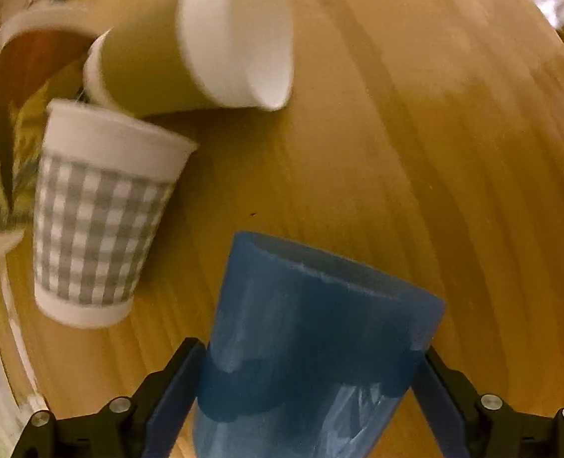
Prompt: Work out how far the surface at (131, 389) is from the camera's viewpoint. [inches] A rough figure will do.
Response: Depth: 6 inches.

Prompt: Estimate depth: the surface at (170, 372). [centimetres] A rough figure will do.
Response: Estimated at 9 centimetres.

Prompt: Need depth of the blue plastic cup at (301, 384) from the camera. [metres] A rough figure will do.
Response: It's roughly 0.07 metres from the lens.

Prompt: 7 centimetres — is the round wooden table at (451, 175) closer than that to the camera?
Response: no

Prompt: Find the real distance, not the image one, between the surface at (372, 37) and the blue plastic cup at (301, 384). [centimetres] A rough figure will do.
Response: Roughly 17 centimetres in a straight line.

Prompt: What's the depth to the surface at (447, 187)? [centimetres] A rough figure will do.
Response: The camera is 13 centimetres from the surface at (447, 187).

